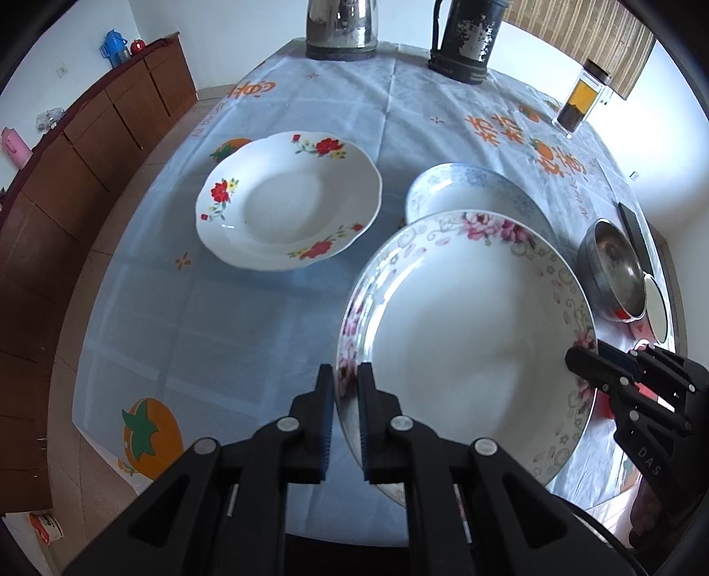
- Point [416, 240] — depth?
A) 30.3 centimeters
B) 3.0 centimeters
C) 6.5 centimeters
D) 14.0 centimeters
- D
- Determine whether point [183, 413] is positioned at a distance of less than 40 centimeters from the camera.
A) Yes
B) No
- A
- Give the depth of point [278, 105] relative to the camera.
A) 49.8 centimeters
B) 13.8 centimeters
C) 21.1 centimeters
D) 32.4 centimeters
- D
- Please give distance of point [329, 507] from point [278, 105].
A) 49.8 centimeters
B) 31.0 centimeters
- A
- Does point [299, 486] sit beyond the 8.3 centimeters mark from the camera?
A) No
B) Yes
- B
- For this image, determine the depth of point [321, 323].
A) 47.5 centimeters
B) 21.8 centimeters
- B
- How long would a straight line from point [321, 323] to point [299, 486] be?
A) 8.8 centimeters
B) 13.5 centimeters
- B
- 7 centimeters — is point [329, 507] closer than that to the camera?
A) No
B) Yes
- A
